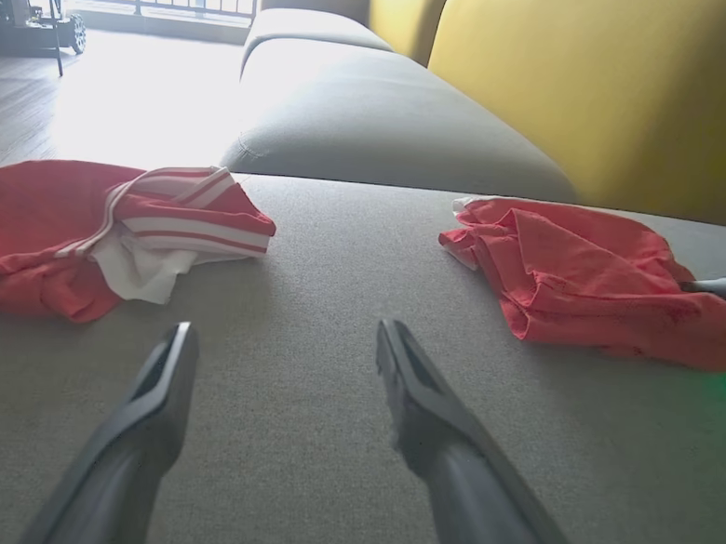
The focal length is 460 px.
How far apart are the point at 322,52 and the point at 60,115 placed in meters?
1.07

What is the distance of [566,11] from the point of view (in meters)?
0.94

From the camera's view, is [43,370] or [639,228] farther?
[639,228]

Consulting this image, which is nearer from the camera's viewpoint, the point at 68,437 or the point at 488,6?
the point at 68,437

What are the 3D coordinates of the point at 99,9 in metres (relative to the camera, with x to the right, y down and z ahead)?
(-1.984, -2.012, 3.225)

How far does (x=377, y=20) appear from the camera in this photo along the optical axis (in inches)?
92.69

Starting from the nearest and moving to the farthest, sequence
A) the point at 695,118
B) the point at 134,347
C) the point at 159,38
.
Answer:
the point at 134,347 < the point at 695,118 < the point at 159,38

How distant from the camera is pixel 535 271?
306mm

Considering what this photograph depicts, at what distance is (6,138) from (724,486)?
6.023 ft

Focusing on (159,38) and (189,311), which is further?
(159,38)

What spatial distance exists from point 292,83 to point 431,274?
0.72 meters

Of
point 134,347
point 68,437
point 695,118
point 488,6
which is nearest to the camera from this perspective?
point 68,437

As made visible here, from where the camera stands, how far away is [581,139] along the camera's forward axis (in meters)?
0.85

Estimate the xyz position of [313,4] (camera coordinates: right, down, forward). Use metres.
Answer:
(-0.282, -1.512, 2.609)

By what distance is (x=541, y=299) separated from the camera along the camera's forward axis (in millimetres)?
286

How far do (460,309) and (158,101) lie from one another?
2052mm

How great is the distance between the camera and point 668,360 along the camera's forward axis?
12.60 inches

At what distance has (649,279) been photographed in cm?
30.9

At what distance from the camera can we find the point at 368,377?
0.830 feet

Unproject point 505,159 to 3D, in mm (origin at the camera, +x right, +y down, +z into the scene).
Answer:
(220, -175, 766)

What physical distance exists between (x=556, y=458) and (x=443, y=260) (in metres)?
0.17

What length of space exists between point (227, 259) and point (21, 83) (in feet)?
7.42

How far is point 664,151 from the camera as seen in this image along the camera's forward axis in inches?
28.49
